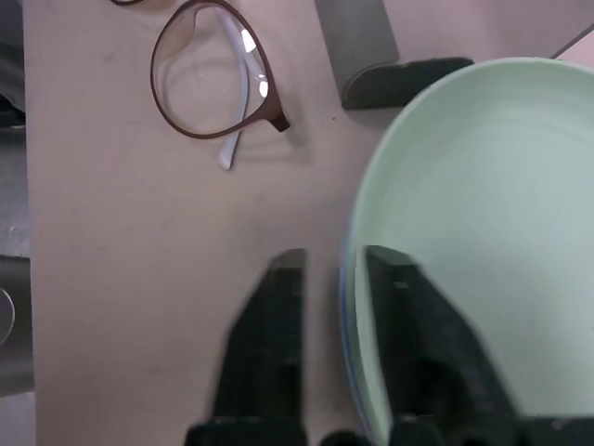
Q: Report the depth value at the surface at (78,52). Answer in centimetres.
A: 13.1 centimeters
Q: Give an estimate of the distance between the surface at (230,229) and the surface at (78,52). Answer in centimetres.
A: 8.6 centimeters
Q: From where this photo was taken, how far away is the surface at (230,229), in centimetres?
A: 12.5 centimeters
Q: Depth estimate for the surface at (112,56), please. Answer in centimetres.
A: 13.4 centimeters
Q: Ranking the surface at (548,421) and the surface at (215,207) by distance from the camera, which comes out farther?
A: the surface at (215,207)
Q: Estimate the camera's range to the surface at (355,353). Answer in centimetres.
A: 9.3 centimeters
